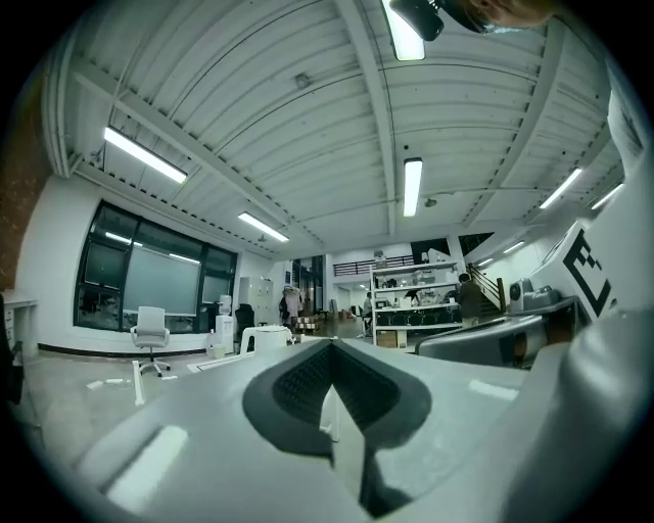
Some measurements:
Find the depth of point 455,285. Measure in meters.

2.87

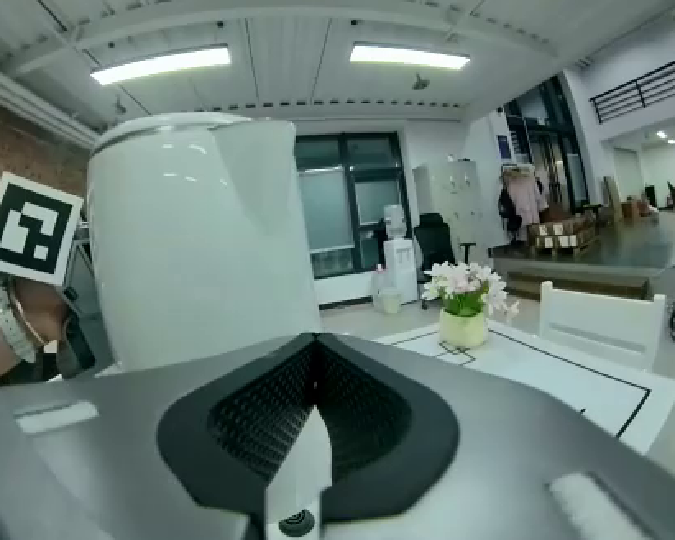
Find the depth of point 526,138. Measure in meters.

3.99

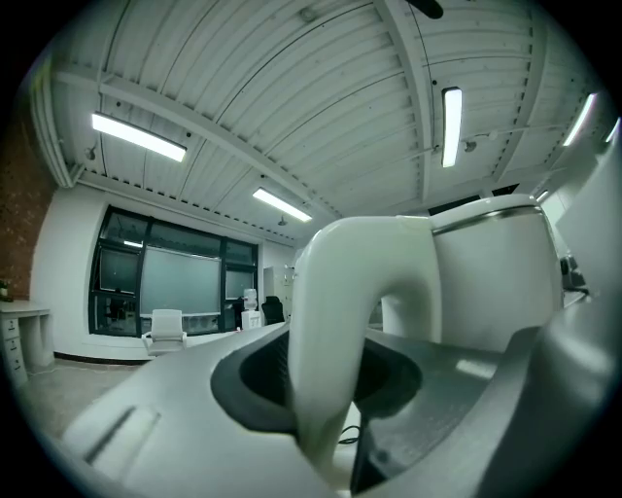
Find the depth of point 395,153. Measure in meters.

1.73

